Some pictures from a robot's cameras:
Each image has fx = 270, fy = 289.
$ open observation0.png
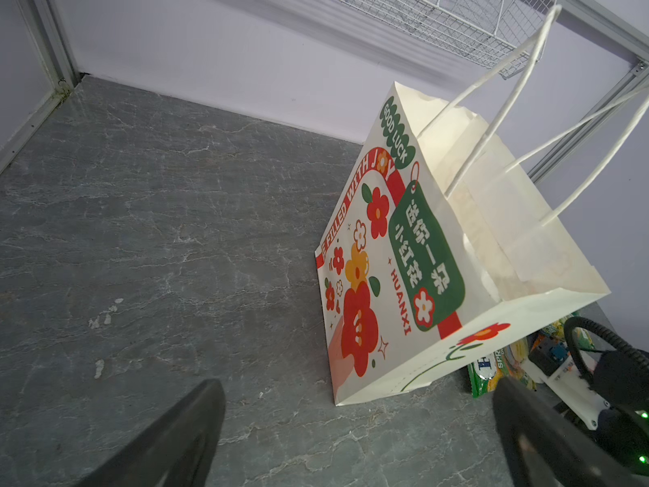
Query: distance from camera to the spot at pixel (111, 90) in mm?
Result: 535 mm
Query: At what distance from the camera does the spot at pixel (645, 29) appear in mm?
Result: 528 mm
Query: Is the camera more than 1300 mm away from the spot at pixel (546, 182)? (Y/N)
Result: N
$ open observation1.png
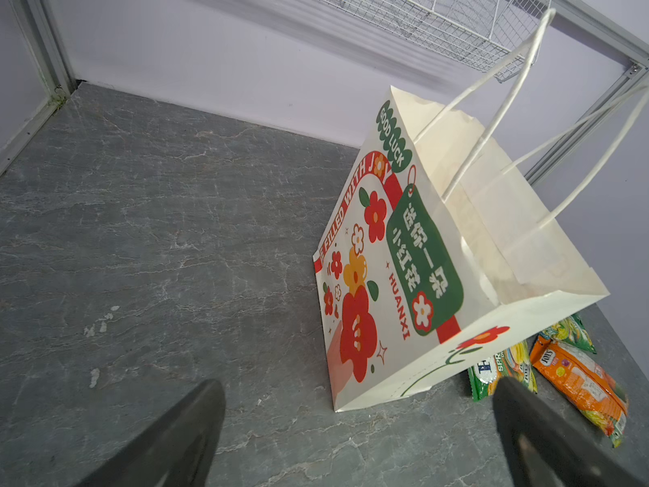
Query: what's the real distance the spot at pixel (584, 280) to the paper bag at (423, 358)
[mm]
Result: 127 mm
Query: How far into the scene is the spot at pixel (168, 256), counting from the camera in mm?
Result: 391 mm
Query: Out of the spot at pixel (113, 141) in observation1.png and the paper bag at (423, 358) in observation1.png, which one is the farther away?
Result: the spot at pixel (113, 141) in observation1.png
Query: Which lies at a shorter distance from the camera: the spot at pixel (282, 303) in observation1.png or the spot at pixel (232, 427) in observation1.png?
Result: the spot at pixel (232, 427) in observation1.png
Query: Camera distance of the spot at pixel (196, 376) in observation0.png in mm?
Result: 320 mm
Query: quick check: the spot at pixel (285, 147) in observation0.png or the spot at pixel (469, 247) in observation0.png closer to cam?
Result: the spot at pixel (469, 247) in observation0.png
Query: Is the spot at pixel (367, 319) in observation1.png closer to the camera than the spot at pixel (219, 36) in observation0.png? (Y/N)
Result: Y
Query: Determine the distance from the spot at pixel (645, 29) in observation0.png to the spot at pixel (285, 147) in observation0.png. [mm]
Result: 843 mm
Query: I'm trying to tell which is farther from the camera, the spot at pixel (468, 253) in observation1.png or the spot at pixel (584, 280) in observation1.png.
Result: the spot at pixel (584, 280) in observation1.png
